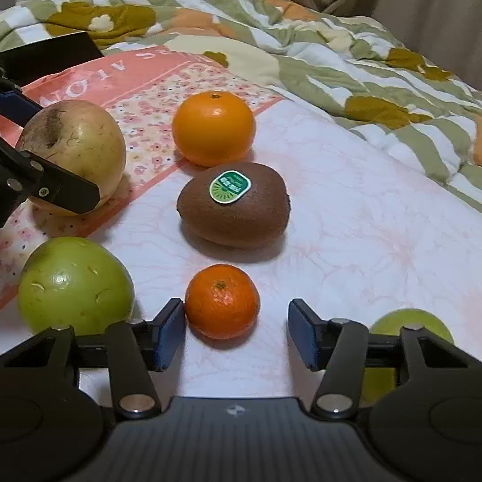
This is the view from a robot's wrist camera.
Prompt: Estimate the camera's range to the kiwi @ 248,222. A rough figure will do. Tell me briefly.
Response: Relative to the camera, the kiwi @ 248,222 sits at a depth of 7 inches.

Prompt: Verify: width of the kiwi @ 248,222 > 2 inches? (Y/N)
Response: Y

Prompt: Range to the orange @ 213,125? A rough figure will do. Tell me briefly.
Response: The camera sees the orange @ 213,125 at a depth of 8 inches.

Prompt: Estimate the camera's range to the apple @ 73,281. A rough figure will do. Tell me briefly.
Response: The camera sees the apple @ 73,281 at a depth of 5 inches.

